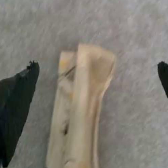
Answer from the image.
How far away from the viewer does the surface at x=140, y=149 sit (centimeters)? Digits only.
25.5
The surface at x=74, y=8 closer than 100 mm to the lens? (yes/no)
No.
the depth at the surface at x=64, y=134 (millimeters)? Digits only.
205
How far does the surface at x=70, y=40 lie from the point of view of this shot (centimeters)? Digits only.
23.9
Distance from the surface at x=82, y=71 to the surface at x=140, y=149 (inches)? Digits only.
5.2
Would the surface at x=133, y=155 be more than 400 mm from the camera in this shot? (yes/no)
No.
